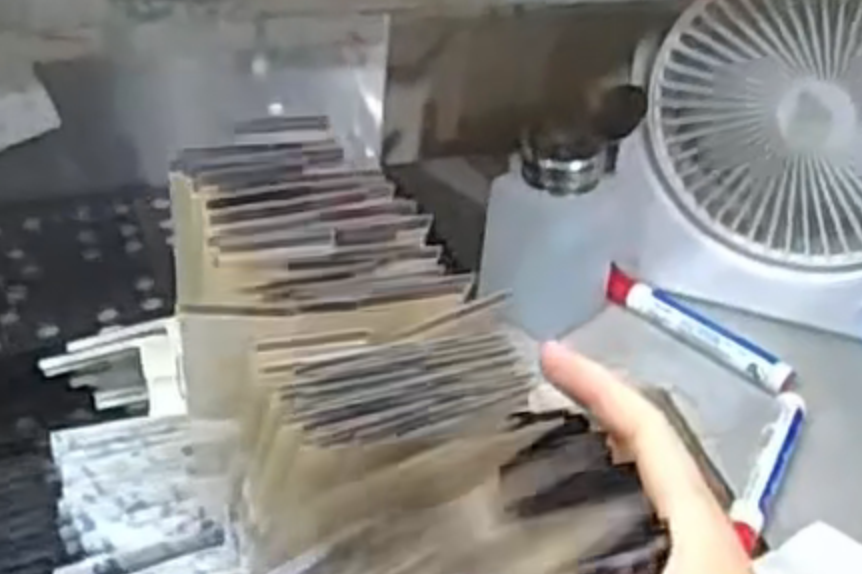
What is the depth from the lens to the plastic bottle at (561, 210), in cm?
67.0
